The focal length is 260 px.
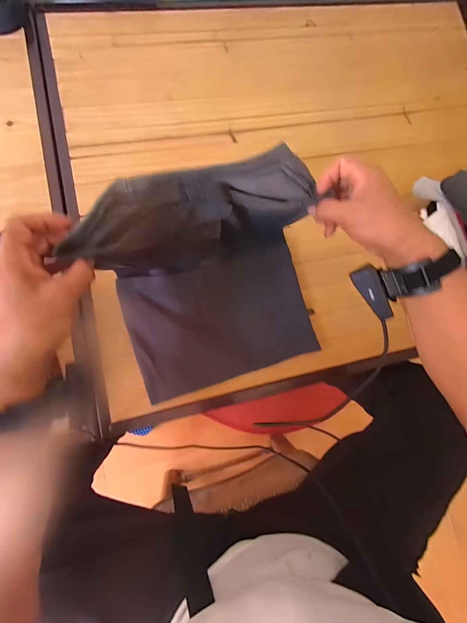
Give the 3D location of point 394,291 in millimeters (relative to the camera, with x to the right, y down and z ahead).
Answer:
(190, -24, 308)

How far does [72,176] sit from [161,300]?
271 mm

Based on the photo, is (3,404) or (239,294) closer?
(3,404)

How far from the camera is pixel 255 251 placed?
453 millimetres

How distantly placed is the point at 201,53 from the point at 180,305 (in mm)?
501

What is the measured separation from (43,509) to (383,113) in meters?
0.879

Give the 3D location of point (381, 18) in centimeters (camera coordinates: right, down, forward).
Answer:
(32.3, -63.6, 57.0)

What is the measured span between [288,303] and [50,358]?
1.150 feet

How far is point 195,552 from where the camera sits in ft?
1.217

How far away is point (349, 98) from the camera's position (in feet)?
1.886

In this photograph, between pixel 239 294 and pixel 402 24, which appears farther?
pixel 402 24

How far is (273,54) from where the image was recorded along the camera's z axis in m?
0.552

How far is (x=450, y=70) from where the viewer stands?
1.892ft

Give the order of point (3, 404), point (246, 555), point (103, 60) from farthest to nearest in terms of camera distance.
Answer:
point (103, 60)
point (246, 555)
point (3, 404)

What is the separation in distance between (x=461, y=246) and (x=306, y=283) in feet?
0.811

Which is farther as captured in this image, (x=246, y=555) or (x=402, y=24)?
(x=402, y=24)

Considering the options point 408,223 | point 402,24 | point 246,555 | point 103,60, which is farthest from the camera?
point 402,24

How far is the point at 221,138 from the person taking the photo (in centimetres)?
50.8

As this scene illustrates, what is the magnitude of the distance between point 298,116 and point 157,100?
293 millimetres

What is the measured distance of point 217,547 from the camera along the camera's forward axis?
37.5 centimetres

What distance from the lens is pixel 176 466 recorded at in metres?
0.762

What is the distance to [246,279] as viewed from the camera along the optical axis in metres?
0.459

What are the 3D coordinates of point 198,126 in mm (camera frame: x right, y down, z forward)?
(-68, -356, 506)
